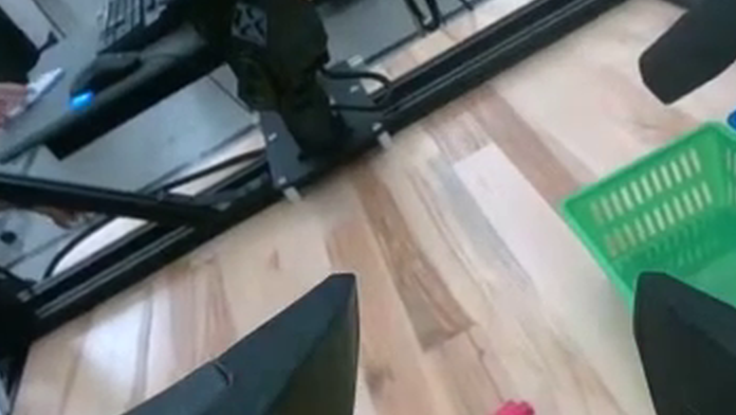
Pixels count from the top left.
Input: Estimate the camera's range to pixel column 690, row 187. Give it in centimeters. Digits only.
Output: 41.7
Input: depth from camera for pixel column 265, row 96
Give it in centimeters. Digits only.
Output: 65.2
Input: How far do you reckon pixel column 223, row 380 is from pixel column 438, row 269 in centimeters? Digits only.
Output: 44.5
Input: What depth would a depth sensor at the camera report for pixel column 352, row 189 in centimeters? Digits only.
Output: 65.2
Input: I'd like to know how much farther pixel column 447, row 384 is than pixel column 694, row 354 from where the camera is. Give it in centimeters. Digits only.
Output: 34.7
